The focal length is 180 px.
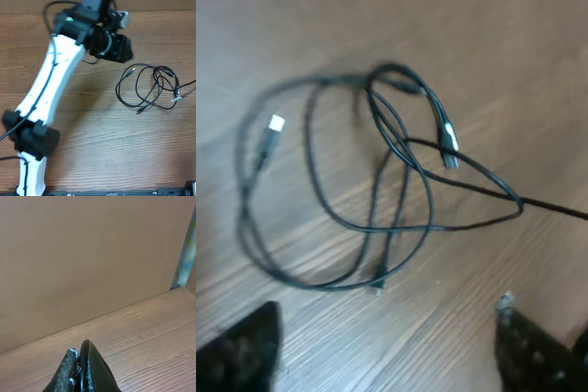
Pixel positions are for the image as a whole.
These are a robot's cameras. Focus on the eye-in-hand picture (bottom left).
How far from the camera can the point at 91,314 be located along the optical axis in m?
0.722

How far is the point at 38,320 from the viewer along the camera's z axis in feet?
2.091

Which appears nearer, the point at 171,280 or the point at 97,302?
the point at 97,302

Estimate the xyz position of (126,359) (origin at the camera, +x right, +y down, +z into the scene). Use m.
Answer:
(0.097, 0.224, 0.615)

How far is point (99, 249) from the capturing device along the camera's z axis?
1.734ft

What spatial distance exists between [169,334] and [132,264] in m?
0.292

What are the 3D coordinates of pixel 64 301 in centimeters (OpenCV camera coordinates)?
(-11.9, 2.6, 61.9)

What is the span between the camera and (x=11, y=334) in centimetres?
63.5

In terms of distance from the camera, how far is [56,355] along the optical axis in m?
0.648

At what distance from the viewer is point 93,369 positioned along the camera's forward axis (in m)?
0.068

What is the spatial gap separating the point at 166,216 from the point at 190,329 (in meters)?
0.406

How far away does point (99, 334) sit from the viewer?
691 millimetres

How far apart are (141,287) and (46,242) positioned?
0.417m

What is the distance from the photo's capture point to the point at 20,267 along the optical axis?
18.67 inches

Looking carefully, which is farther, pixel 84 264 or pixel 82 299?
pixel 82 299

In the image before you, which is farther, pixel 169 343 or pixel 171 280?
pixel 171 280

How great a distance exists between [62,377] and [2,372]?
70.7cm
